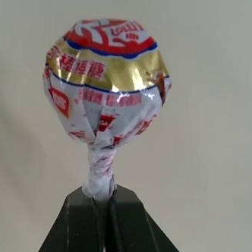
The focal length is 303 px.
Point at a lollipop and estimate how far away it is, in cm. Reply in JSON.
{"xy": [106, 83], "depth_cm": 7.1}
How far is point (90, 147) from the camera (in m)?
0.081
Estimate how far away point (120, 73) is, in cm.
7.2
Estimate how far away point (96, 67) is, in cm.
7.2
